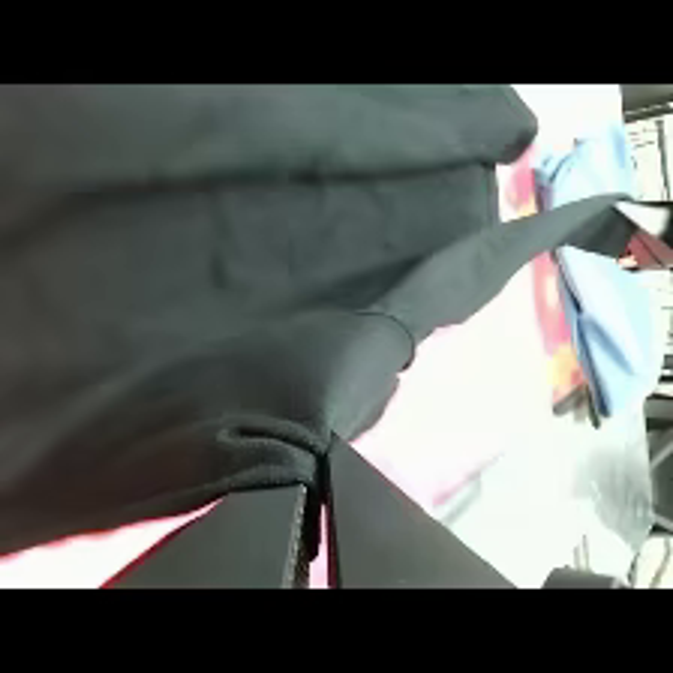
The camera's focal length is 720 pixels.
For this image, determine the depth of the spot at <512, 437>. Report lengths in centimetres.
74.4 centimetres

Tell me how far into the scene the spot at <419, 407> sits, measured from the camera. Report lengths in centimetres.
59.4 centimetres

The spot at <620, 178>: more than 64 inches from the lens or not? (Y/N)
N

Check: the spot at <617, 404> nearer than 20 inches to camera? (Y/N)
N

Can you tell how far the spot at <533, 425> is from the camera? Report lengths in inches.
31.0 inches

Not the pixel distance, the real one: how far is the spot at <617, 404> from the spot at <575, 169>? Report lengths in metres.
0.299 metres

